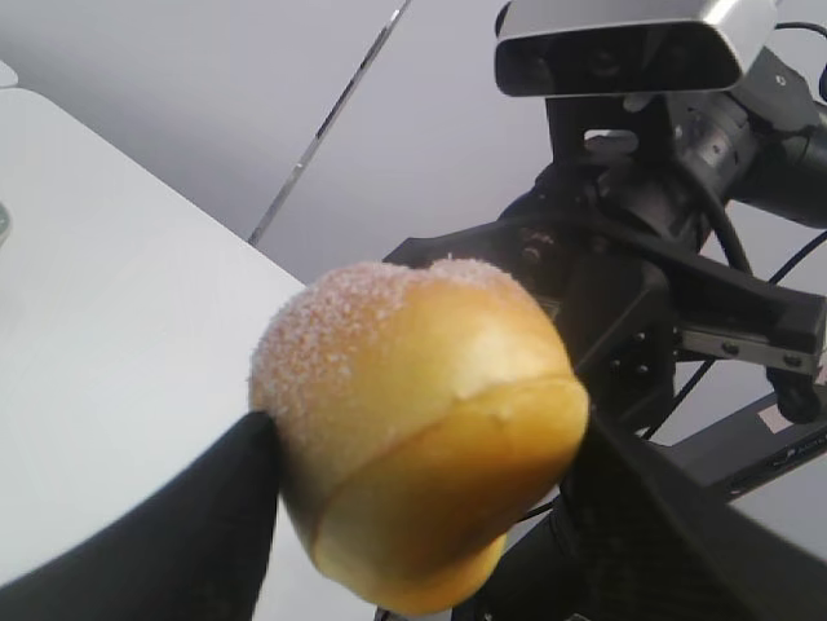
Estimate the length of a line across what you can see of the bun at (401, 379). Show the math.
True span ~ 6.0 cm
Opposite edges: (347, 268), (493, 568)
Span in the image = sqrt((493 - 347)**2 + (568 - 268)**2) = 334 px
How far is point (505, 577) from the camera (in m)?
0.486
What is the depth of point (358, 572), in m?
0.104
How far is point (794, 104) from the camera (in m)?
0.270
